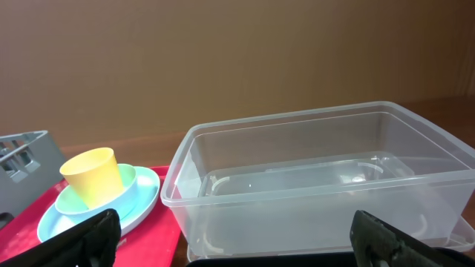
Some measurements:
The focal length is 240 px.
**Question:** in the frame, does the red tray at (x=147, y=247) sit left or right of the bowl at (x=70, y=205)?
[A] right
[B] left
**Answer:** A

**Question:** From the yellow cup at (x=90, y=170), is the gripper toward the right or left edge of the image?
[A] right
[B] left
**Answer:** A

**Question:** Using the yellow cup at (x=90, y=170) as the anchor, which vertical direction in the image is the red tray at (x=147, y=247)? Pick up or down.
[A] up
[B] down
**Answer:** B

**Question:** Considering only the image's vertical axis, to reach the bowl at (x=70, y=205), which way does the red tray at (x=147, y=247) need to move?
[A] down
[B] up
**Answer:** B

